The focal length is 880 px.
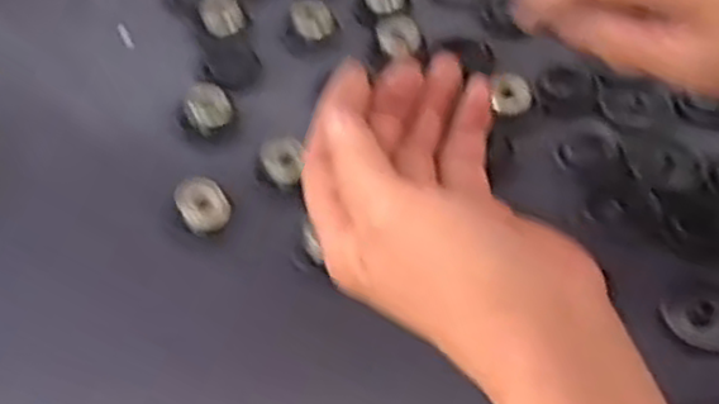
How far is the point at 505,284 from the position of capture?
0.277m

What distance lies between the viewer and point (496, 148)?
43.3cm

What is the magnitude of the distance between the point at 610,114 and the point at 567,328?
0.645 ft

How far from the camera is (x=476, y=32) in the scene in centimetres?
48.7

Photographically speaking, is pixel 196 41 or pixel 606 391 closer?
pixel 606 391

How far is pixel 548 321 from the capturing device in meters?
0.278

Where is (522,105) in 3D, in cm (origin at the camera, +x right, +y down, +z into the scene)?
(8.0, -4.8, 44.7)

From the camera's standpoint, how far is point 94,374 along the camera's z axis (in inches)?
16.16

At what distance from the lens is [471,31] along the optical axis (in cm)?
48.8

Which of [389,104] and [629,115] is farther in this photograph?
[629,115]

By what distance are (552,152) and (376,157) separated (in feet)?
0.532

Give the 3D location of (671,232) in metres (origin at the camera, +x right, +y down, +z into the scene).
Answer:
(0.137, 0.014, 0.400)

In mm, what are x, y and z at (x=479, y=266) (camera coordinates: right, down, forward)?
(37, 20, 276)

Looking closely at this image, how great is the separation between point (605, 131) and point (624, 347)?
0.172m

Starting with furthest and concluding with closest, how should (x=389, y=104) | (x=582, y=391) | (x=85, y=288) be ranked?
(x=85, y=288) > (x=389, y=104) > (x=582, y=391)

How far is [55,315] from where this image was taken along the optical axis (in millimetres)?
408

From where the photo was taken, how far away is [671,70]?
34.8 centimetres

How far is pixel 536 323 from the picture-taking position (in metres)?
0.275

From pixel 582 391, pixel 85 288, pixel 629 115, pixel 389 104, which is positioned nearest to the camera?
pixel 582 391

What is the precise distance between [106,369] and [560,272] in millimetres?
228

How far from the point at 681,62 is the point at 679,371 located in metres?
0.126

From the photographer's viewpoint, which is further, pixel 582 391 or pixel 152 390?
pixel 152 390

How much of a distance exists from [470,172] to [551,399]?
4.37 inches
